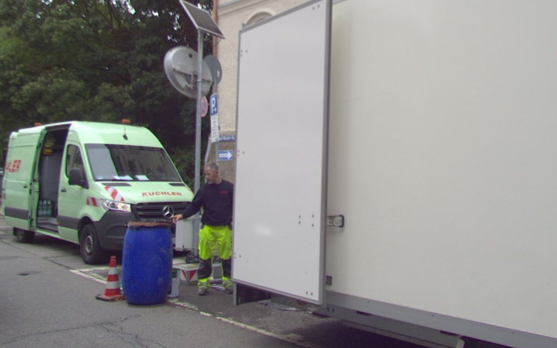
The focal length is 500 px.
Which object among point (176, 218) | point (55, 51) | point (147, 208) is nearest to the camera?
point (176, 218)

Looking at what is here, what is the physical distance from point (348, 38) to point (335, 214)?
127cm

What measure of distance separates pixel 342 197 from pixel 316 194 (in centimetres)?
21

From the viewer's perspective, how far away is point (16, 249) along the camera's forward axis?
34.9ft

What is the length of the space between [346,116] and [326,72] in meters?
0.35

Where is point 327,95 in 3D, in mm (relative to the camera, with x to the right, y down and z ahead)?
(358, -558, 3628)

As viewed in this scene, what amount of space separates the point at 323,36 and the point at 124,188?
19.6ft

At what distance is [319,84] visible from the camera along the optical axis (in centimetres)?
367

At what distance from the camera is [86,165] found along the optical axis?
9.08 meters

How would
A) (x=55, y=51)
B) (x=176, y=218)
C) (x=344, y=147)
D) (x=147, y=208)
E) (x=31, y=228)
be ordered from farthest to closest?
1. (x=55, y=51)
2. (x=31, y=228)
3. (x=147, y=208)
4. (x=176, y=218)
5. (x=344, y=147)

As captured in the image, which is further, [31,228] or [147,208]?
[31,228]

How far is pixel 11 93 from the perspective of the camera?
23999 millimetres

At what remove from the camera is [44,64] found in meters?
26.0

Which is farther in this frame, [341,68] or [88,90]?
[88,90]

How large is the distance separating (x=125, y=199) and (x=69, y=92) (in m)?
17.2

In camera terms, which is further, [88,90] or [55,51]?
[88,90]

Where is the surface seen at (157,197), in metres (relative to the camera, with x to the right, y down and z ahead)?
(-2.05, 0.39, 8.70)

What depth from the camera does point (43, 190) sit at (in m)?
11.3

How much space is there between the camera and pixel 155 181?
375 inches

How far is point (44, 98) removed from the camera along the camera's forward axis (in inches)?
911

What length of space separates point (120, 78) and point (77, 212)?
64.1ft

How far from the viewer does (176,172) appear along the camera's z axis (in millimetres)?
10173

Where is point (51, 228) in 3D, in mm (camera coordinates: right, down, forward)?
(-4663, 1086, 10630)
